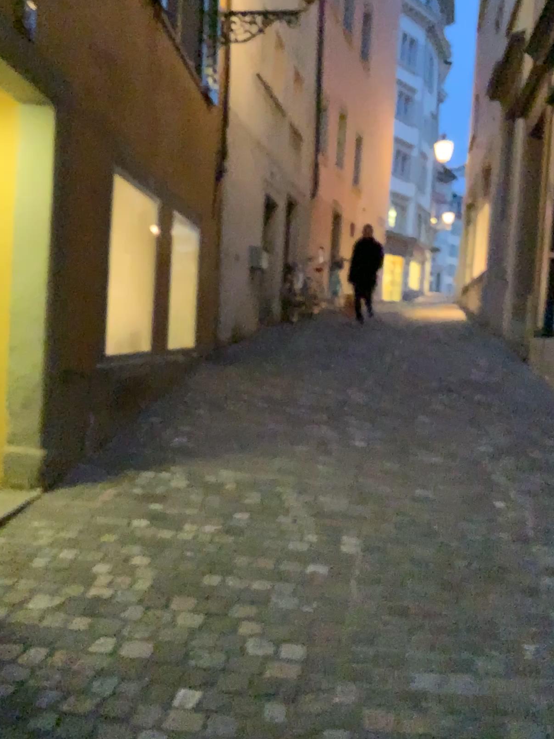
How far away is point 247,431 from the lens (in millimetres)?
4938

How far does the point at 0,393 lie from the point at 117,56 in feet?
7.33

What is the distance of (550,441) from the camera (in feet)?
15.9

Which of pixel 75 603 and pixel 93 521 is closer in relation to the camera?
pixel 75 603

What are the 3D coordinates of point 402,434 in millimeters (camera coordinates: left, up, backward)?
(-835, -436, -4945)

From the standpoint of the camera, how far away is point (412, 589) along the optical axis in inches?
107

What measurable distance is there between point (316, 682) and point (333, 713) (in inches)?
6.0

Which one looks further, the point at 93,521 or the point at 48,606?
the point at 93,521

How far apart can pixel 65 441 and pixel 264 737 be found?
2542 millimetres

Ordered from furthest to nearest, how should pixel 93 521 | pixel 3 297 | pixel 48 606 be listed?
1. pixel 3 297
2. pixel 93 521
3. pixel 48 606

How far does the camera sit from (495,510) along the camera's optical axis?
3.53 metres

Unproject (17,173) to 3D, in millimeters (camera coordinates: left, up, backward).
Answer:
(1354, 1021, -3840)

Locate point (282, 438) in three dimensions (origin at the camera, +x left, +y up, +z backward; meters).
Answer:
(-0.03, -0.45, -4.83)

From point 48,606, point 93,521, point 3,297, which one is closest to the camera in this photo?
point 48,606

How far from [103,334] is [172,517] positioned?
1.51 m

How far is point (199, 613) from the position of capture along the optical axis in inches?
98.8

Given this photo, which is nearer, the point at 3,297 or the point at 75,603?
the point at 75,603

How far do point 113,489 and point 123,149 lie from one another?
7.28 feet

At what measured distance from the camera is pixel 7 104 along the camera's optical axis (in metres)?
3.70

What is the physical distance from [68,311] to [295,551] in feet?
6.09

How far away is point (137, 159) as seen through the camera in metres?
4.96

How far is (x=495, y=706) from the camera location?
2028 millimetres

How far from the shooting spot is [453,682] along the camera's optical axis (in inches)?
84.5
